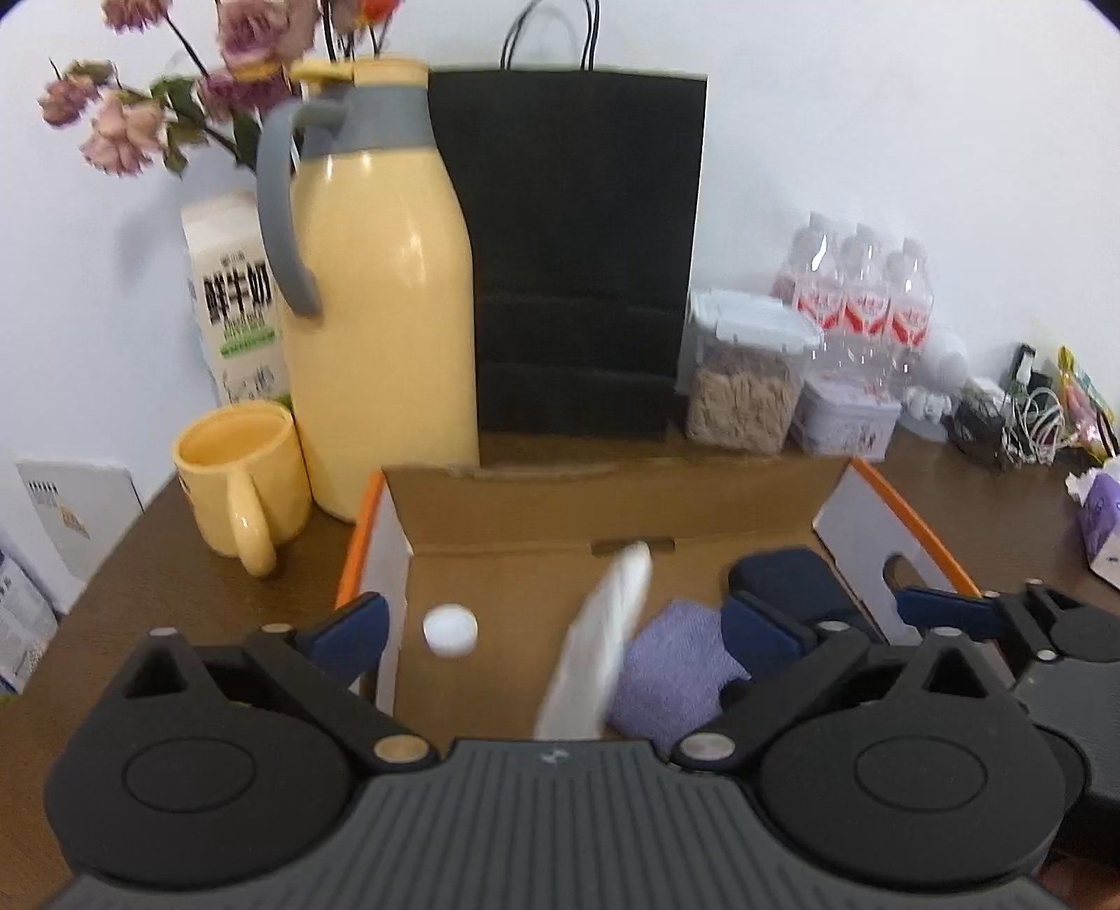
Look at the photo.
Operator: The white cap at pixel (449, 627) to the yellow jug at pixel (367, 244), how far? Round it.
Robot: around 0.22 metres
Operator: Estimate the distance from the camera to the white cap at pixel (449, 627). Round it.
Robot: around 0.28 metres
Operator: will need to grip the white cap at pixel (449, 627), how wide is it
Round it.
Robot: around 0.03 metres
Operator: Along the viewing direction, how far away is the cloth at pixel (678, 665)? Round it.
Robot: around 0.26 metres
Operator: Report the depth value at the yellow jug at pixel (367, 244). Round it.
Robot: around 0.27 metres
